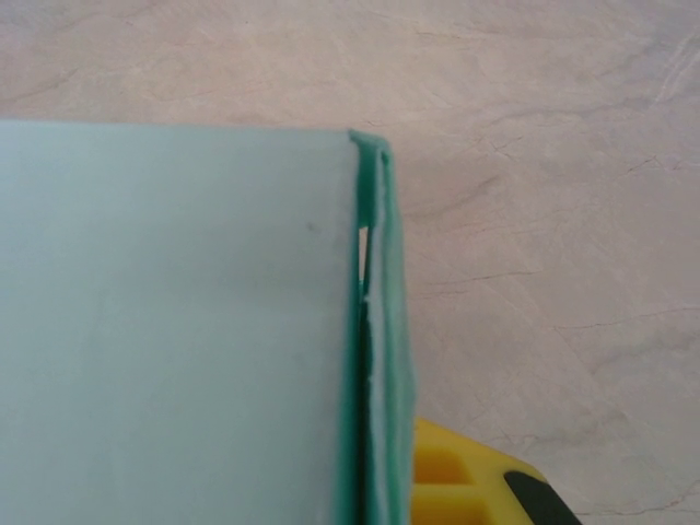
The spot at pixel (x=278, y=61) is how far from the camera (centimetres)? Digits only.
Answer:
34.4
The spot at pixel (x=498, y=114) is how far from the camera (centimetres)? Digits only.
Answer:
30.0
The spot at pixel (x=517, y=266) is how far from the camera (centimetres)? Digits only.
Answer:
24.3
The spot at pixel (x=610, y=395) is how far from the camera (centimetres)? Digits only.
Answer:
20.7
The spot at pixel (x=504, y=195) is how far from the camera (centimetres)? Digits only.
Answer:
26.7
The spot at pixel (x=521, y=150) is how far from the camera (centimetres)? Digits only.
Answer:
28.4
